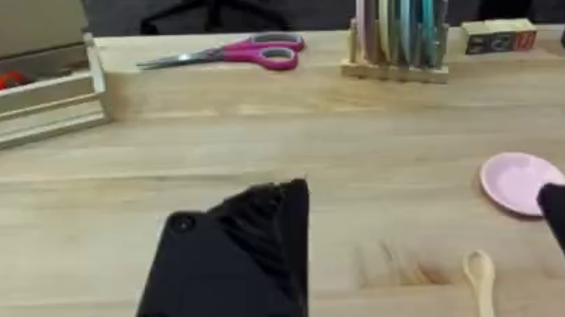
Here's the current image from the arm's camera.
Q1. Depth reading at the spot at (176, 56)?
(A) 0.655 m
(B) 1.159 m
(C) 0.370 m
A1. (A) 0.655 m

Q2. Which is closer: the spot at (305, 169), the spot at (523, 212)?
(A) the spot at (305, 169)
(B) the spot at (523, 212)
A2. (B) the spot at (523, 212)

Q3. Report the point-to-point distance between the spot at (523, 212) and the spot at (221, 3).
(A) 1.511 m
(B) 1.070 m
(C) 2.134 m
(D) 0.757 m
A3. (C) 2.134 m

Q4. Find the distance between the spot at (287, 110) and the camera.
(A) 0.573 m
(B) 2.339 m
(C) 4.725 m
(D) 1.158 m
A4. (A) 0.573 m

Q5. Give me the range from the camera to the spot at (3, 181).
(A) 0.510 m
(B) 0.289 m
A5. (A) 0.510 m

Q6. Between the spot at (221, 3) and the spot at (453, 180), which is at greater depth?
(A) the spot at (453, 180)
(B) the spot at (221, 3)
A6. (B) the spot at (221, 3)

Q7. So how far is the spot at (3, 181) from the spot at (176, 56)?
(A) 0.250 m
(B) 0.376 m
A7. (A) 0.250 m

Q8. What distance is there between the spot at (287, 110) and the spot at (305, 169)?
(A) 0.030 m
(B) 0.095 m
(C) 0.054 m
A8. (B) 0.095 m

